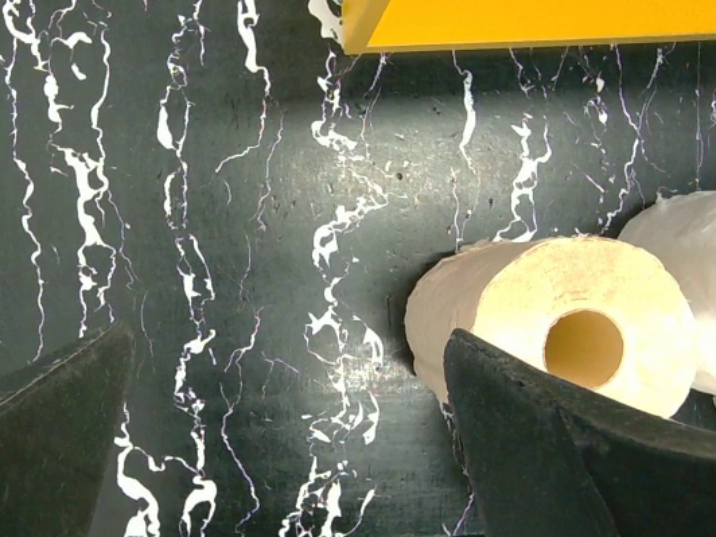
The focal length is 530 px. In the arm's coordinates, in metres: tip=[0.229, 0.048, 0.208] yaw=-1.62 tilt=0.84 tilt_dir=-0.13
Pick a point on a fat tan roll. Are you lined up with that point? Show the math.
Fat tan roll: pixel (590, 310)
Where the gripper would land if lowered straight down: (264, 291)
Offset right in the image ≈ 0.149 m
Offset up in the image ≈ -0.002 m
Image right, in the arm's axes = (cos(yaw), sin(yaw)) = (cos(-1.62), sin(-1.62)) = (-0.049, -0.999)
Image up, in the arm's axes = (-sin(yaw), cos(yaw)) = (0.999, -0.049)
Move = offset right × image right + offset up × image up = 0.149 × (-0.049, -0.999) + (-0.002) × (0.999, -0.049) = (-0.009, -0.149) m
New position = tip + move = (0.229, 0.048) + (-0.009, -0.149) = (0.220, -0.101) m
Length of the move = √((-0.009)² + (-0.149)²) = 0.149 m
Lined up (within 0.02 m)? 0.149 ≥ 0.02, so no
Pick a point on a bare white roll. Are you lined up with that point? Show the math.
Bare white roll: pixel (685, 229)
Where the gripper would land if lowered straight down: (264, 291)
Offset right in the image ≈ 0.238 m
Offset up in the image ≈ 0.039 m
Image right, in the arm's axes = (cos(yaw), sin(yaw)) = (cos(-1.62), sin(-1.62)) = (-0.049, -0.999)
Image up, in the arm's axes = (-sin(yaw), cos(yaw)) = (0.999, -0.049)
Move = offset right × image right + offset up × image up = 0.238 × (-0.049, -0.999) + 0.039 × (0.999, -0.049) = (0.027, -0.240) m
New position = tip + move = (0.229, 0.048) + (0.027, -0.240) = (0.256, -0.192) m
Length of the move = √(0.027² + (-0.240)²) = 0.242 m
Lined up (within 0.02 m)? 0.242 ≥ 0.02, so no
